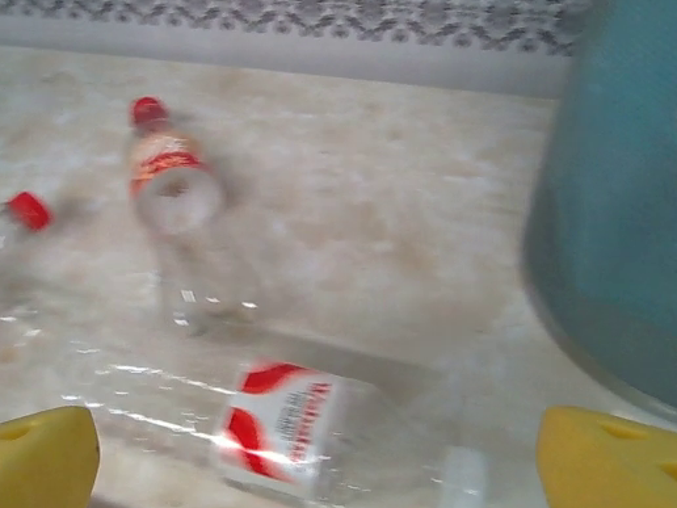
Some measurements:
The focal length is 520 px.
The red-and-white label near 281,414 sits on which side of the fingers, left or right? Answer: Left.
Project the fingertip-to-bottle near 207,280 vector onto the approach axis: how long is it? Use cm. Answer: About 24.9 cm.
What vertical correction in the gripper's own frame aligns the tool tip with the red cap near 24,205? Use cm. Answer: 6.7 cm down.
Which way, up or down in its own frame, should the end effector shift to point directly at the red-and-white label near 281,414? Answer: Down.
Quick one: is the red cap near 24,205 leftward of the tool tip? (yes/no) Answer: Yes.
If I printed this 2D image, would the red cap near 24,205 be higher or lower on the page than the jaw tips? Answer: Higher.
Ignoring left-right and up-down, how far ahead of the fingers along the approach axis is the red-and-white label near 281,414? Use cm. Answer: About 10.9 cm.
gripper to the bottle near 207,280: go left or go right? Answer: Left.
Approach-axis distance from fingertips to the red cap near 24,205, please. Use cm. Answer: About 27.2 cm.
